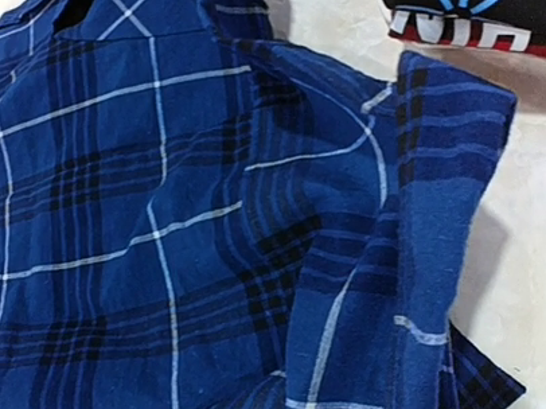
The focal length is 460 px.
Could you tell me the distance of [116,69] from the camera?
0.282 metres

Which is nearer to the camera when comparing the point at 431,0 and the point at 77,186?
the point at 431,0

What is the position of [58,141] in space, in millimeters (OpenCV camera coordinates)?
(-144, -43, 283)

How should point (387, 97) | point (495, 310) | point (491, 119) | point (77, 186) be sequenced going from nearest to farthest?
point (491, 119)
point (387, 97)
point (495, 310)
point (77, 186)

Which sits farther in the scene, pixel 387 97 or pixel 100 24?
pixel 100 24

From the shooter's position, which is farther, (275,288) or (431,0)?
(275,288)

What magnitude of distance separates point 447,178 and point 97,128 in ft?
0.752

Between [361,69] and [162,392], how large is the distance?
0.209 meters

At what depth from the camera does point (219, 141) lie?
26.2cm

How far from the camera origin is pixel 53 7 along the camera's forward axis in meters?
0.352

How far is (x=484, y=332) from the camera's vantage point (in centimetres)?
19.7

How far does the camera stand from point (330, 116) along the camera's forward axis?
9.10 inches

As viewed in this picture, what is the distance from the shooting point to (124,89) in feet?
0.920

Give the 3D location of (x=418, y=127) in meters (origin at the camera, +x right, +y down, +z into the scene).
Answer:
(0.045, -0.024, 0.136)

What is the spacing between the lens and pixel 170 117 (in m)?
0.275

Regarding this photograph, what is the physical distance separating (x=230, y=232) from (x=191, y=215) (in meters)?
0.029

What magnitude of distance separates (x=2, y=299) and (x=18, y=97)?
14.2 cm

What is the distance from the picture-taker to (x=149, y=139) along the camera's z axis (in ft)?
0.901

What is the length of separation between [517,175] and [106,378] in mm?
238

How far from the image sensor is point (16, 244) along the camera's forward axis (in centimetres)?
27.4

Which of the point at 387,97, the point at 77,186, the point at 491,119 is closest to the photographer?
the point at 491,119

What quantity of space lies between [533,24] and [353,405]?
174mm

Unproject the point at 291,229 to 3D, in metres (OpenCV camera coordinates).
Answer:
(0.008, 0.011, 0.212)
